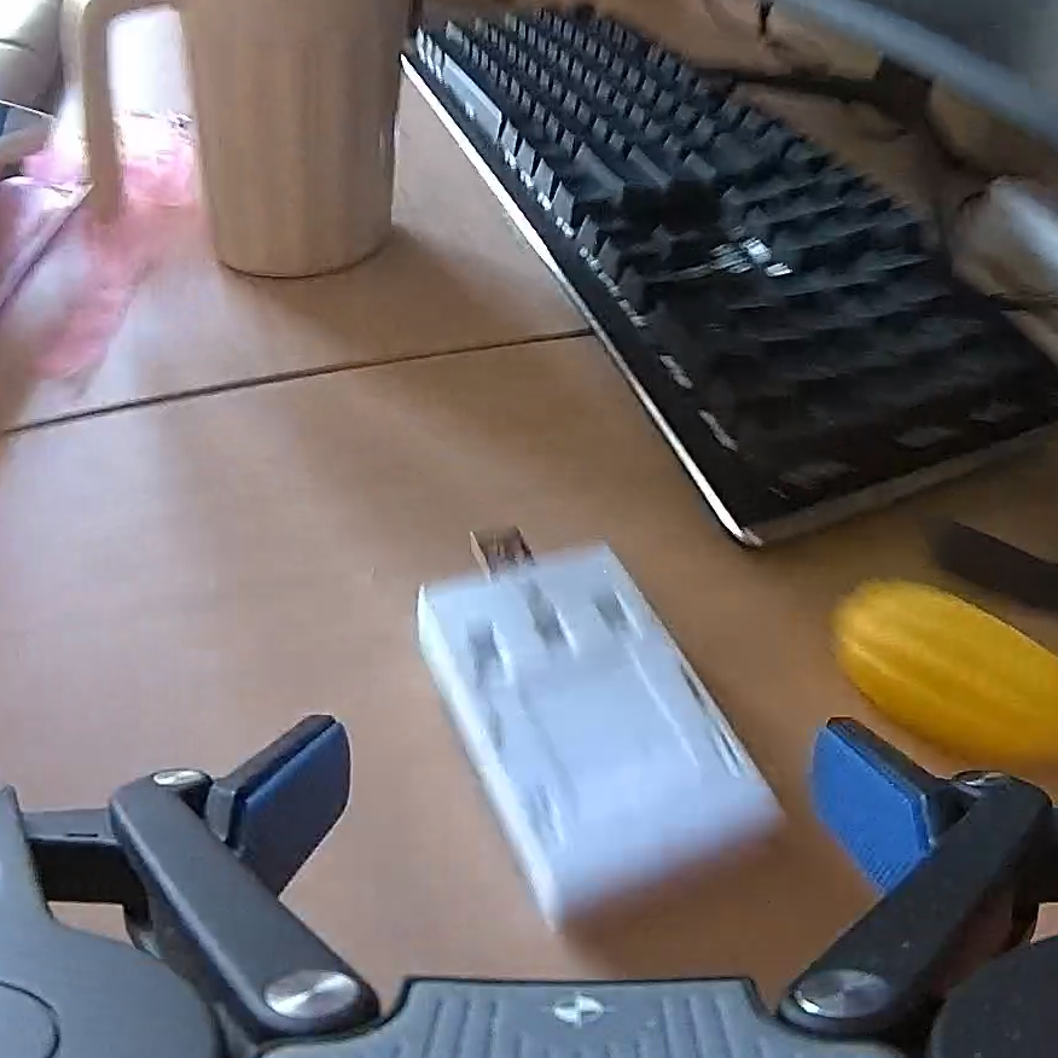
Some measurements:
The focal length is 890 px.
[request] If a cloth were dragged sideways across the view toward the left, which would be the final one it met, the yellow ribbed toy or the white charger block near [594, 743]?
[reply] the white charger block
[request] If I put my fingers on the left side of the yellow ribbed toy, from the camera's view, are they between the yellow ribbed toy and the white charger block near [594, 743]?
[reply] yes
